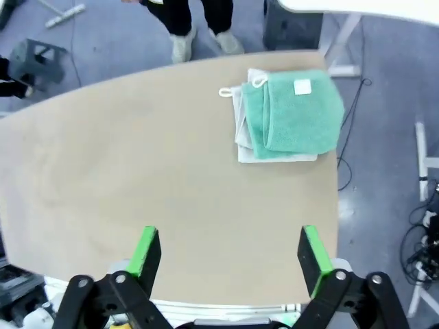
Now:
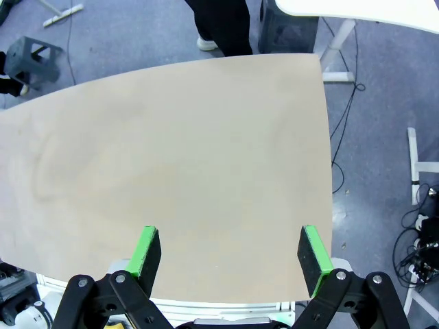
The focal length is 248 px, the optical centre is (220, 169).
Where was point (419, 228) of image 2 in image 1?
[427, 225]
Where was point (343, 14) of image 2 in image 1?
[347, 10]
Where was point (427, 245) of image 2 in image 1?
[434, 242]
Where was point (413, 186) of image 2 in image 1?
[421, 182]
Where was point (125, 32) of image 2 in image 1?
[129, 31]
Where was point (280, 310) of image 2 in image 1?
[286, 311]
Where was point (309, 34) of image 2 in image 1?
[314, 29]
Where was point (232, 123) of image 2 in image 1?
[234, 125]
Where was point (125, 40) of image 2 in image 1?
[128, 39]
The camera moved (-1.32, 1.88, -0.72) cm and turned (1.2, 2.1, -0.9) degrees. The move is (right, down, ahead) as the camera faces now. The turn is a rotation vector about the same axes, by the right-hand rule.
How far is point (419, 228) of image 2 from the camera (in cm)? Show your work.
In image 1: (427, 225)
Lens distortion: too large to triangulate
Estimated depth ≈ 121.6 cm
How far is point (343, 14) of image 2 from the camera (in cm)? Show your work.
In image 1: (347, 10)
Lens distortion: too large to triangulate
Estimated depth ≈ 52.0 cm
